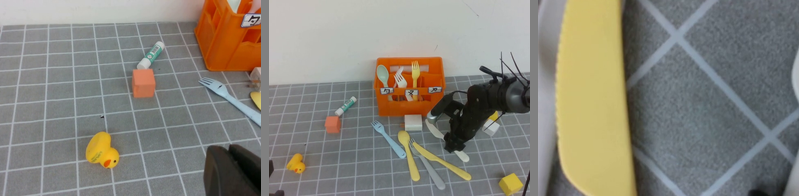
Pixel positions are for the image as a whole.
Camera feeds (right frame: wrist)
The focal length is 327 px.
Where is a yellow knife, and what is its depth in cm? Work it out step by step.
Pixel: (592, 116)
Opposite edges: (557, 126), (628, 119)
Size in the image = sqrt((628 - 557)^2 + (126 - 119)^2) = 71 px
Physical size: about 2.2 cm
Distance = focal length * physical size / size in the image = 327 * 2.2 / 71 = 10.1 cm
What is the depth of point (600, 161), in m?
0.109
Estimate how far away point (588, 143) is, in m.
0.108
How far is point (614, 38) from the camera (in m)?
0.105
